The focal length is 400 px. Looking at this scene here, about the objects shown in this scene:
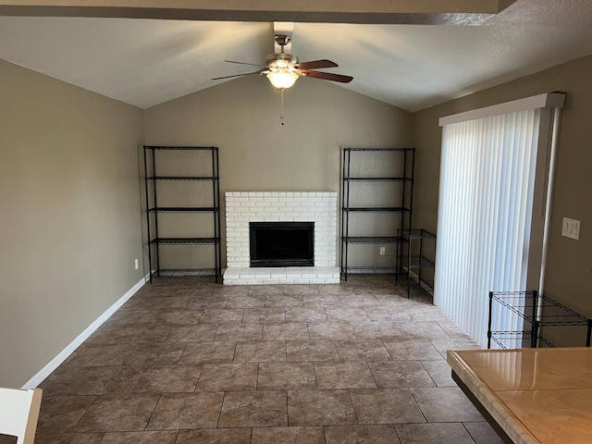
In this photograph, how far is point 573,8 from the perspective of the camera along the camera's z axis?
5.77 feet

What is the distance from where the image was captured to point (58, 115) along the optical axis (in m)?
3.31

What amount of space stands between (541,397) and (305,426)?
161 centimetres

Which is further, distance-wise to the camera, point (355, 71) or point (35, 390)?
point (355, 71)

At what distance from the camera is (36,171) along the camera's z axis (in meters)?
3.00

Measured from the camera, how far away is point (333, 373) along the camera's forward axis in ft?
10.4

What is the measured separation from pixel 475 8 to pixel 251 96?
4.18 m

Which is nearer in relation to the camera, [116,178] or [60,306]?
[60,306]

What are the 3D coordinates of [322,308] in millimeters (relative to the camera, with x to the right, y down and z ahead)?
(297, 975, 4566)

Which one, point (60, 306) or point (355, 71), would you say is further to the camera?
point (355, 71)

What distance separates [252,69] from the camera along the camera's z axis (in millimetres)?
5027

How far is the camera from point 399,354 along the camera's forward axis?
3467 millimetres

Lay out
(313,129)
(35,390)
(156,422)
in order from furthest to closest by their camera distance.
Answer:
(313,129)
(156,422)
(35,390)

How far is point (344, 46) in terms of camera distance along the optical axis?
12.3 ft

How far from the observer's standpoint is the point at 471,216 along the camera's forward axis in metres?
3.84

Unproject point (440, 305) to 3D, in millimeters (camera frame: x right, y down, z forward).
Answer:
(1620, 937, 4531)

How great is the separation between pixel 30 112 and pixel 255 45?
7.08 feet

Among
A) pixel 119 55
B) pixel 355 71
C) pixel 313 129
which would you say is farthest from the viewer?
pixel 313 129

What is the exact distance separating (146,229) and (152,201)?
414 millimetres

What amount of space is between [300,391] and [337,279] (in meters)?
2.67

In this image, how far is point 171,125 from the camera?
557cm

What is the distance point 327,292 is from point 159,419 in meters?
2.84

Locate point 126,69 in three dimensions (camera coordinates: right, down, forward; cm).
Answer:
(-155, -139, 369)
